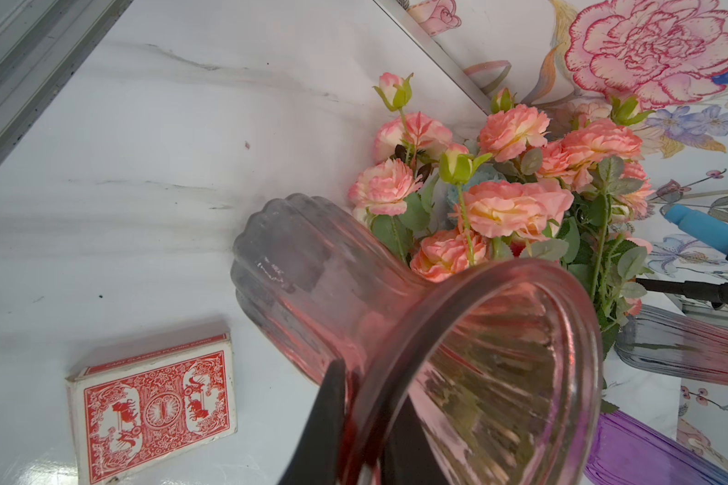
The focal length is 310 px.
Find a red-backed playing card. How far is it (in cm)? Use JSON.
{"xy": [152, 403], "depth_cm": 20.6}
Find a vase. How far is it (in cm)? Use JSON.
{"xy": [672, 344], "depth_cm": 48.0}
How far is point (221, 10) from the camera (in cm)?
25.9
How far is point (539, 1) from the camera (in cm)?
31.3
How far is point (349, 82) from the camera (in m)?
0.316
